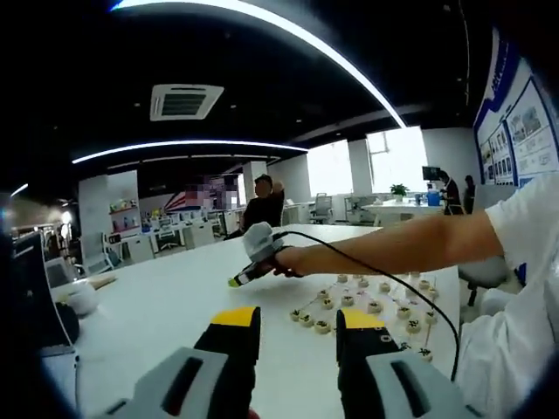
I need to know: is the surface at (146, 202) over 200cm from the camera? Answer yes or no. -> yes
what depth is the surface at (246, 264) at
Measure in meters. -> 0.659m
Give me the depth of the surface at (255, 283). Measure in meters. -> 0.498m
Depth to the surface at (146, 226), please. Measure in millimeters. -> 3062mm
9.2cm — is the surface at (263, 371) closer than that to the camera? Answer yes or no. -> no
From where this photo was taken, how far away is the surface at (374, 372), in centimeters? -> 4.7cm
